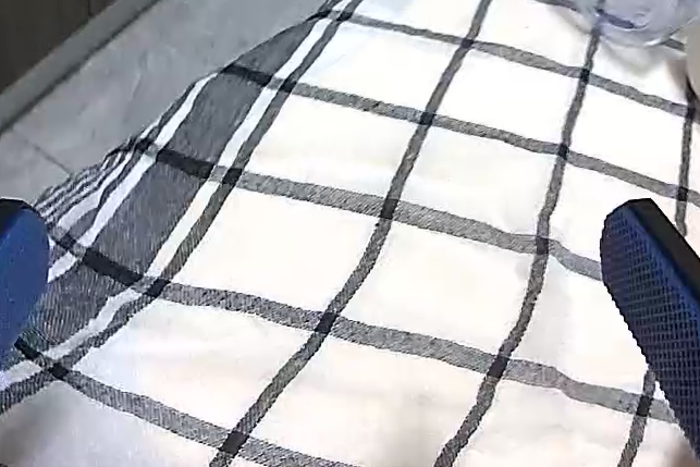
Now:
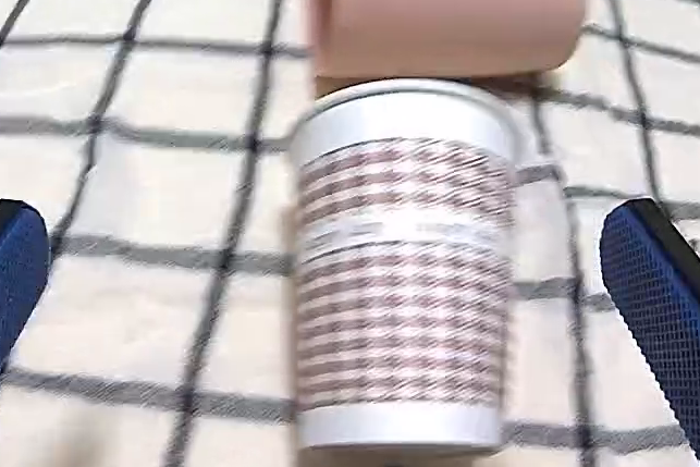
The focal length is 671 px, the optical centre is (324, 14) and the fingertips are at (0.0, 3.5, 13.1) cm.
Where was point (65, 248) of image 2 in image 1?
[510, 374]
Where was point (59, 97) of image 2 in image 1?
[497, 202]
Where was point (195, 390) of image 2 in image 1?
out of view
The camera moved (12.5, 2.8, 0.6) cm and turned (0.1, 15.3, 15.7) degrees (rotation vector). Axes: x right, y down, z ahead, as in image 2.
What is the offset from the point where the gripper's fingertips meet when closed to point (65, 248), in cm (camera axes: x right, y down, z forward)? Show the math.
In image 1: (510, 374)
Lens distortion: too large to triangulate
Depth: about 20.4 cm
Right of the camera: about -8.7 cm
Down from the camera: about 7.9 cm
Offset = (right, down, depth) - fingertips = (-8.7, 7.9, 20.4) - (0.0, 3.5, 13.1) = (-8.7, 4.4, 7.3) cm
Would the fingertips close on that exact spot? no
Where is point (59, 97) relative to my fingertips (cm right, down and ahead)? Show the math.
In image 1: (497, 202)
Lens distortion: too large to triangulate
Depth: about 25.5 cm
Right of the camera: about -10.7 cm
Down from the camera: about 3.3 cm
Offset = (right, down, depth) - fingertips = (-10.7, 3.3, 25.5) - (0.0, 3.5, 13.1) = (-10.7, -0.2, 12.4) cm
Would the fingertips close on that exact spot? no
